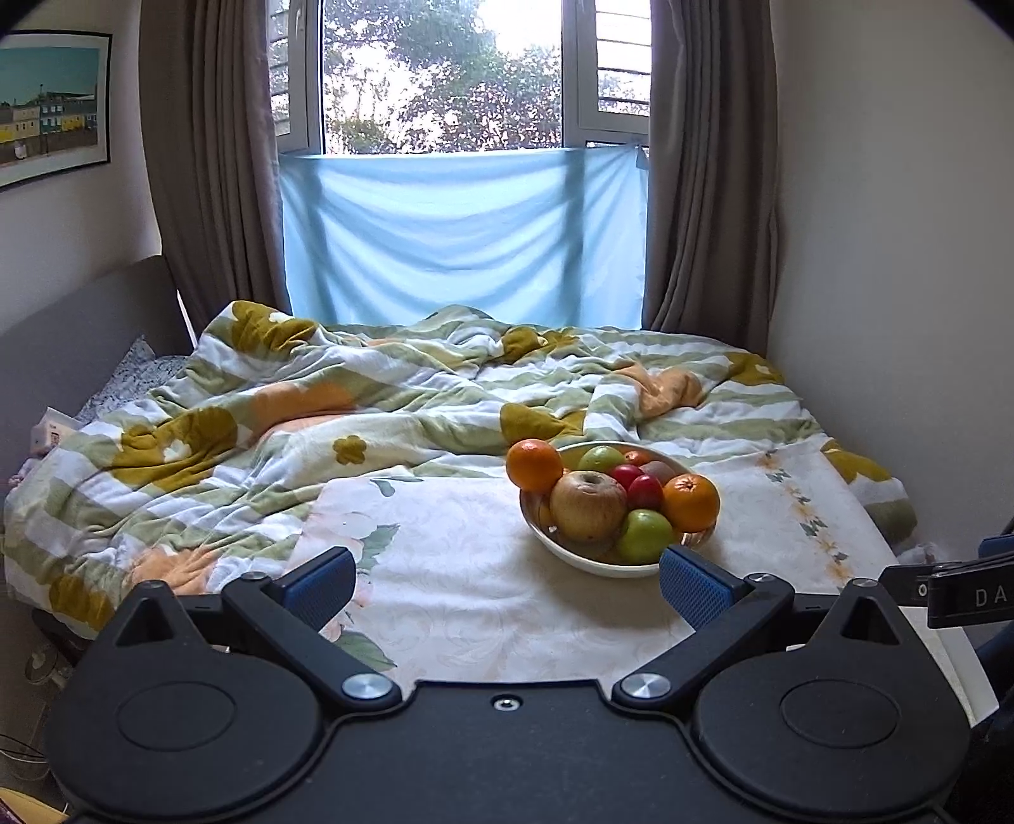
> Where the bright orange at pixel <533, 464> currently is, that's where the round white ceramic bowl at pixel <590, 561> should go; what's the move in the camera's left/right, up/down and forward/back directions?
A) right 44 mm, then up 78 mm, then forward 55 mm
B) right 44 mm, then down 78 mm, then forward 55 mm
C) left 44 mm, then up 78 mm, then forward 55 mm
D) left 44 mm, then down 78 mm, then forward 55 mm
C) left 44 mm, then up 78 mm, then forward 55 mm
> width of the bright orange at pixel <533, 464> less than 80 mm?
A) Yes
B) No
A) Yes
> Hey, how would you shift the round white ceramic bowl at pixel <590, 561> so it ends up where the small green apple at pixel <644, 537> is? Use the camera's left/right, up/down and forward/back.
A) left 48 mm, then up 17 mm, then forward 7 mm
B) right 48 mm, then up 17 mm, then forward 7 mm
B) right 48 mm, then up 17 mm, then forward 7 mm
